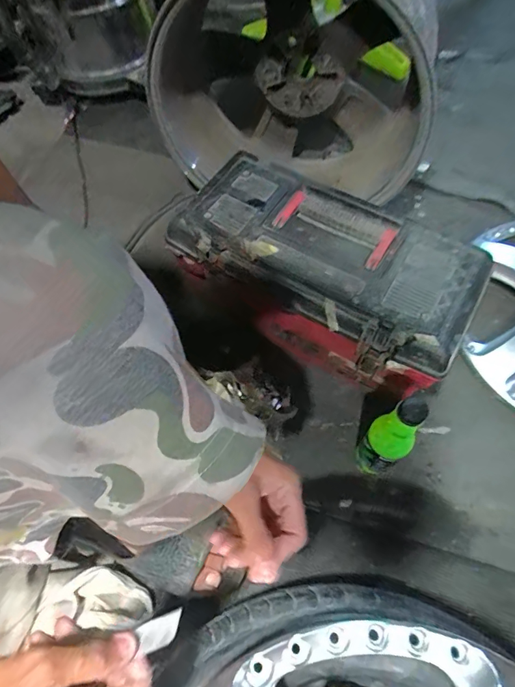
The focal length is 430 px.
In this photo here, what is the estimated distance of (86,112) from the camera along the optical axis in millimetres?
1056

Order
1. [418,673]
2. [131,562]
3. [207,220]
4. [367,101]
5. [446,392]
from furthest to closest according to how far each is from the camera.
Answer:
1. [367,101]
2. [446,392]
3. [207,220]
4. [131,562]
5. [418,673]

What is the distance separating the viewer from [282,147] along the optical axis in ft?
2.94

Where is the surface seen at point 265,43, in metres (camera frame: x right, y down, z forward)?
(0.013, -0.491, 0.705)

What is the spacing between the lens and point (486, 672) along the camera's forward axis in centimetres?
33.3

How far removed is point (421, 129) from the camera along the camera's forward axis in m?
0.68

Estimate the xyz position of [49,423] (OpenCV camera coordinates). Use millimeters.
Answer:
(-67, 26, 139)

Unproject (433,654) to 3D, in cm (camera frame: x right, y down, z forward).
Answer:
(14.3, 25.3, 35.0)

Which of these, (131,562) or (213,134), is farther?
(213,134)

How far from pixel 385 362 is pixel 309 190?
274mm

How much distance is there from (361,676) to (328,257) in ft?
1.47

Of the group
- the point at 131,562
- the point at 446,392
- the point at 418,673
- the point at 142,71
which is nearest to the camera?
the point at 418,673

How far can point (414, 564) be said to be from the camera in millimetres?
568

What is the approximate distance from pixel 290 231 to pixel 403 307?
0.18 m

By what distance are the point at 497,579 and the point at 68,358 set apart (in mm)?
639

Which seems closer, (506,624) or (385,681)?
(385,681)

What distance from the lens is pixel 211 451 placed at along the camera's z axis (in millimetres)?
157

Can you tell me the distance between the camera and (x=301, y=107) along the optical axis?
2.598 feet

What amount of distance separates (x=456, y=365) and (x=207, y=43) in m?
0.71

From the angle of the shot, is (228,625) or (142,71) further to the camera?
(142,71)

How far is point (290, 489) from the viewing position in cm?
35.9

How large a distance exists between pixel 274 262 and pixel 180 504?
0.44 metres

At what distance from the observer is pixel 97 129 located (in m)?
1.07
